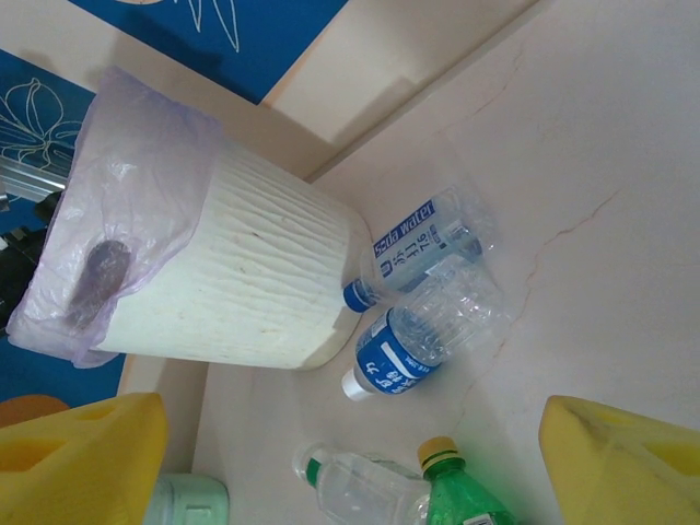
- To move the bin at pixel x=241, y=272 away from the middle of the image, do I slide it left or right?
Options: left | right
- left
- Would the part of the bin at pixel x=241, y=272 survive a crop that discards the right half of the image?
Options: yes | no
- yes
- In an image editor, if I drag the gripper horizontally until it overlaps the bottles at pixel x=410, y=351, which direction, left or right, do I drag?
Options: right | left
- right
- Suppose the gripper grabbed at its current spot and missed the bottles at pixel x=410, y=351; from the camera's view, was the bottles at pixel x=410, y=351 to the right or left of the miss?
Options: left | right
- right
